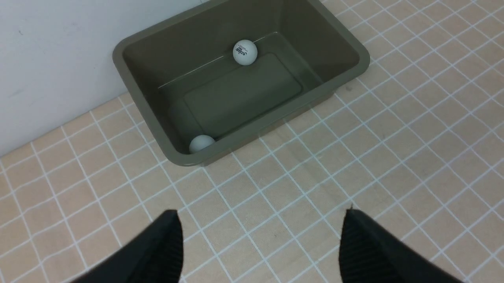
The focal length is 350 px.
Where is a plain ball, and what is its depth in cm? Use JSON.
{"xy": [244, 49], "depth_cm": 56.7}
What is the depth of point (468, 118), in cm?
56.1
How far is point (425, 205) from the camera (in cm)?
48.9
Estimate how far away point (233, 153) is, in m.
0.53
